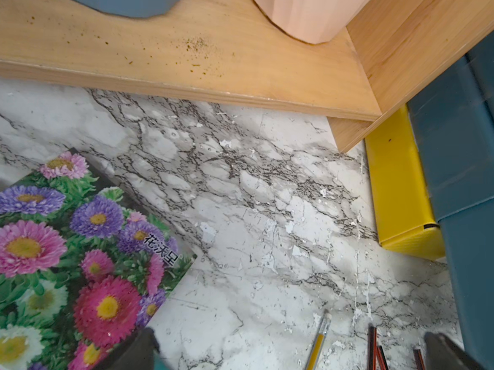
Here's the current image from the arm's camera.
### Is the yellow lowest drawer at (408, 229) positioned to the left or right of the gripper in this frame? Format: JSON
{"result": "right"}

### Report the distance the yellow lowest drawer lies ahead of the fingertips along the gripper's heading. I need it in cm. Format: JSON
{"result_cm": 17.9}

